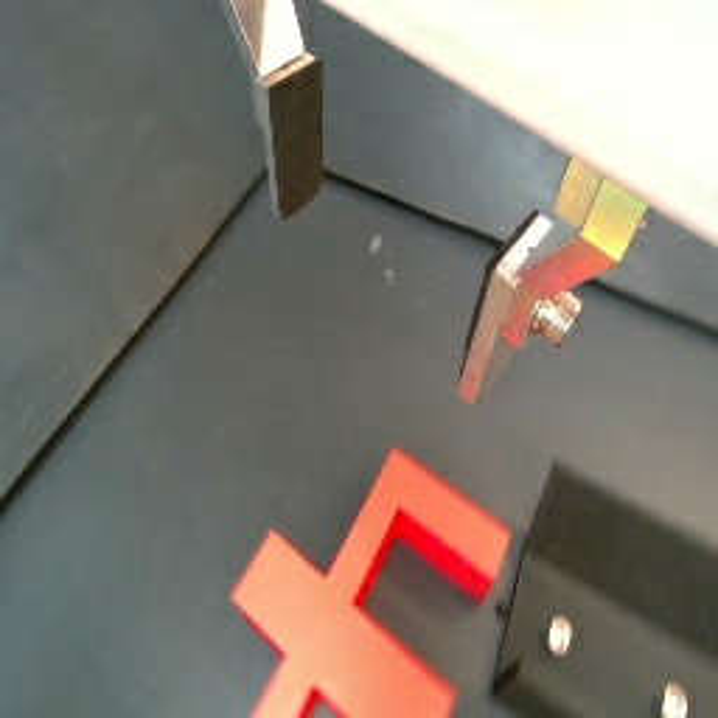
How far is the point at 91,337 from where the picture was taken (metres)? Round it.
approx. 0.29 metres
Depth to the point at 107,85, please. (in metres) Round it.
approx. 0.31 metres
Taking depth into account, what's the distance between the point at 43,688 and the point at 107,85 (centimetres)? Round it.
approx. 28 centimetres
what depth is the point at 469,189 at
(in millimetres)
approx. 350 millimetres
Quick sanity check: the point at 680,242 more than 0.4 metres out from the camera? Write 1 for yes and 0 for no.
0
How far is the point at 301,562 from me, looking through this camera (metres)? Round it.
approx. 0.21 metres
